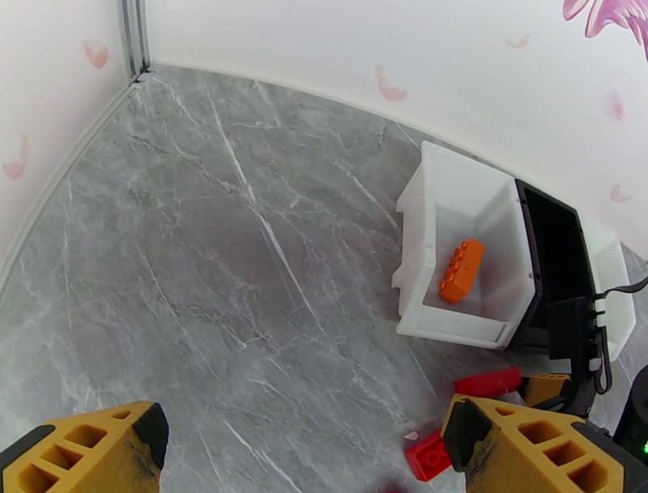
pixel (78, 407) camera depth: 0.215 m
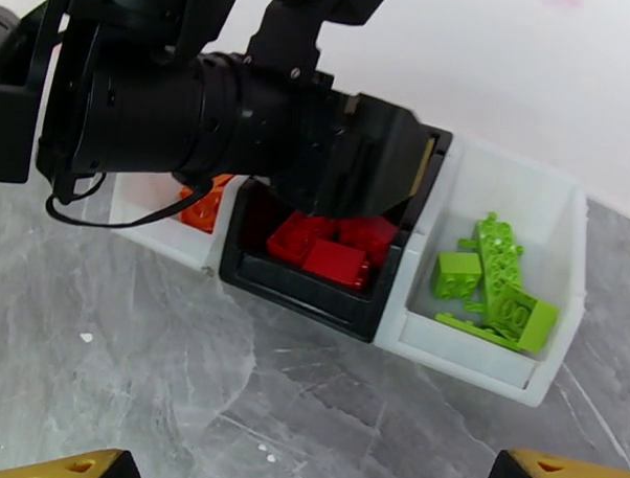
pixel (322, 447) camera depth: 0.256 m
